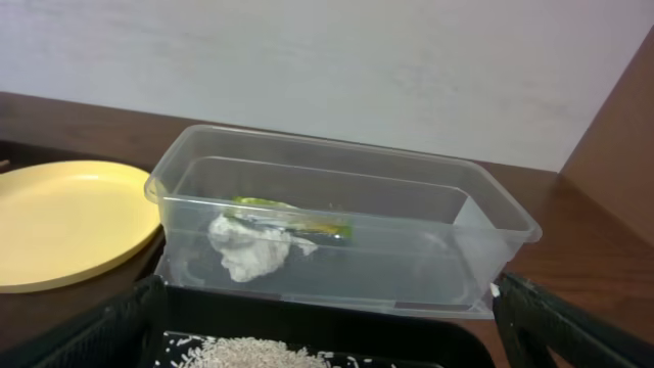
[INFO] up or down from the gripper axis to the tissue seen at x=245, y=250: down
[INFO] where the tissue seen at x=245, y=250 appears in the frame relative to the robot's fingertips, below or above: above
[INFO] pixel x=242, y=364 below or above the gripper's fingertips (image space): below
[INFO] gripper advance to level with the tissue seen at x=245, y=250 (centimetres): 14.2
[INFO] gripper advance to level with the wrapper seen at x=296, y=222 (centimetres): 14.0
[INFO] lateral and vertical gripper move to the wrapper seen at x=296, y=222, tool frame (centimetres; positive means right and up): (-2.1, -5.8)
